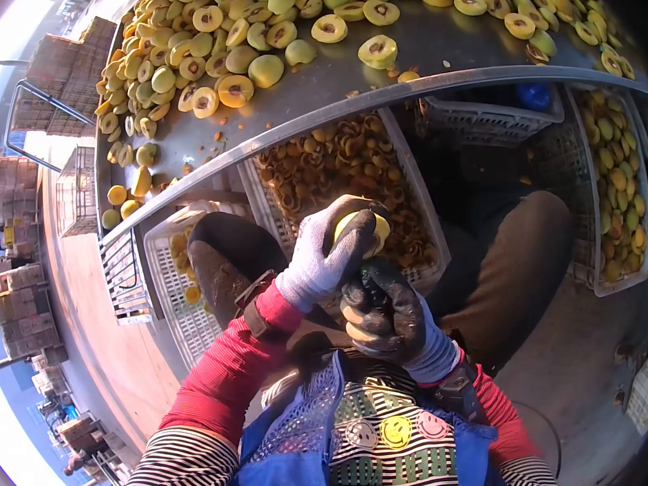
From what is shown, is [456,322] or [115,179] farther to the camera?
[115,179]

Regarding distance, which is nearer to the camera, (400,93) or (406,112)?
(400,93)

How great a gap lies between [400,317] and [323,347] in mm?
184

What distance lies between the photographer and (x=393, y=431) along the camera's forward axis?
0.621 ft

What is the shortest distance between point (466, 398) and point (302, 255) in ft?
0.770

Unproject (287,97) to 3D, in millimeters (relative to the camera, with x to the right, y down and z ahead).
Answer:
(-57, -239, 362)

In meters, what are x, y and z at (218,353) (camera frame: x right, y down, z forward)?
(-0.125, 0.132, 0.262)

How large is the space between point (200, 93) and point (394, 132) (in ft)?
1.229

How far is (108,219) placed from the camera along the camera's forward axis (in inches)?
19.39

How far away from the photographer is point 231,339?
26.8 centimetres

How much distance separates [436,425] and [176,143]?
2.073 feet

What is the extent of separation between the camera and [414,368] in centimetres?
25.0

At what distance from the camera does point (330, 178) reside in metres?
0.584

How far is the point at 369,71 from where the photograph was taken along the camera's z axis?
329 mm

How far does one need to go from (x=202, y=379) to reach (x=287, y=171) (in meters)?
0.483

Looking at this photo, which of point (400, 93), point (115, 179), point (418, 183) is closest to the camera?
point (400, 93)

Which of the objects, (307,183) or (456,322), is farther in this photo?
(307,183)

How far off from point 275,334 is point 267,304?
3.7 cm

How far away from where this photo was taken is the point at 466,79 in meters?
0.232

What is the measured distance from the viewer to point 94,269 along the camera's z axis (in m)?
1.376

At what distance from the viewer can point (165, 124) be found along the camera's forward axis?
45.8cm

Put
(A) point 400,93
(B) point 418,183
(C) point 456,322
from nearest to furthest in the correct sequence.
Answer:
(A) point 400,93 < (C) point 456,322 < (B) point 418,183

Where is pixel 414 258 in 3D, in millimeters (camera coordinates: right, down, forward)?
(230, 38, 610)
